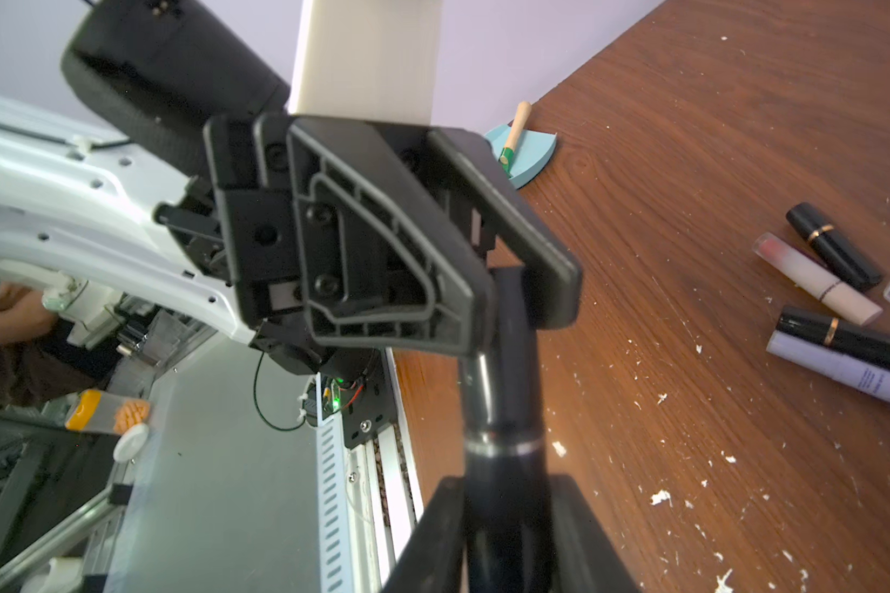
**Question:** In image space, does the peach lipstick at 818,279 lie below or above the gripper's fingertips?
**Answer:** above

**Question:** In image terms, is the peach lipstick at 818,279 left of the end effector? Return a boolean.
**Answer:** false

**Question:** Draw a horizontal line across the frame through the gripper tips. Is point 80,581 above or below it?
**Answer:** below

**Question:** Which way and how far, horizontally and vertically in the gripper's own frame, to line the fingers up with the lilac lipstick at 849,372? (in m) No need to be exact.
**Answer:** right 0.24 meters, down 0.07 meters

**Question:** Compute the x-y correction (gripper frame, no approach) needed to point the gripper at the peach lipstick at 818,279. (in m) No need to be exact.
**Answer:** right 0.25 meters, down 0.03 meters

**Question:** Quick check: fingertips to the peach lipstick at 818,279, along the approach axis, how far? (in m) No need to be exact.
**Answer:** ~0.19 meters

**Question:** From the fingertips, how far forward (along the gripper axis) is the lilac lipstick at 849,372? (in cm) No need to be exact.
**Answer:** ~13 centimeters

